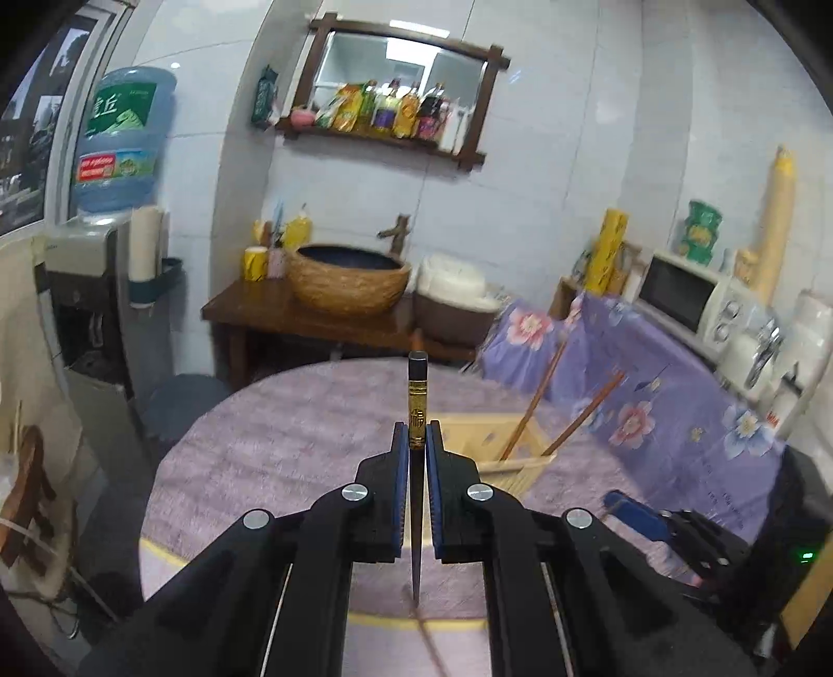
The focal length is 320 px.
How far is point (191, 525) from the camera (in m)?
0.26
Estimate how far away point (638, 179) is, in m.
1.02
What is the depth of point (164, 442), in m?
0.62
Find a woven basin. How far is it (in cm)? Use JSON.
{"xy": [333, 278], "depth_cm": 78.8}
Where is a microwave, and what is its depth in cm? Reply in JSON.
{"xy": [683, 295], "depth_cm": 75.4}
